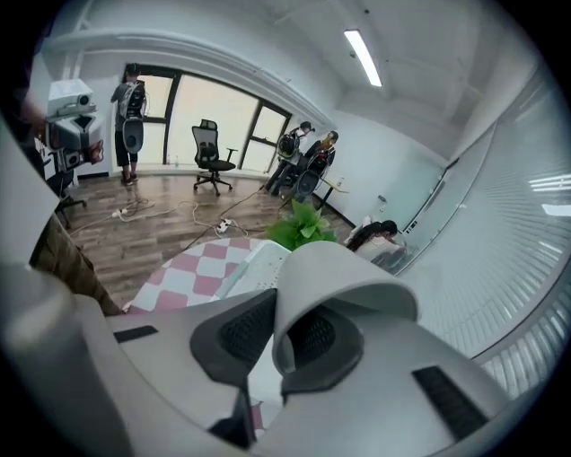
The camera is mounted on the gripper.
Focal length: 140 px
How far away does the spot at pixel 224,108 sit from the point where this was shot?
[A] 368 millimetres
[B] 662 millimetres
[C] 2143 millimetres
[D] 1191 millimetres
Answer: [C]
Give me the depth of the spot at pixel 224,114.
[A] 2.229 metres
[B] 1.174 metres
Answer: [A]
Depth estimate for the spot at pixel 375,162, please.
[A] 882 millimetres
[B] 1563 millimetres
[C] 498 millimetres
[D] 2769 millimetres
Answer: [D]
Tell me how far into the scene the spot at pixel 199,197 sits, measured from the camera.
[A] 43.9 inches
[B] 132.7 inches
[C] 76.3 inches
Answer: [C]
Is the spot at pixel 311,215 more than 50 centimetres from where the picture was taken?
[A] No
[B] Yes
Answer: [A]
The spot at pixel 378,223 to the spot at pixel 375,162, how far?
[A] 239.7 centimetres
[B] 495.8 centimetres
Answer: [A]
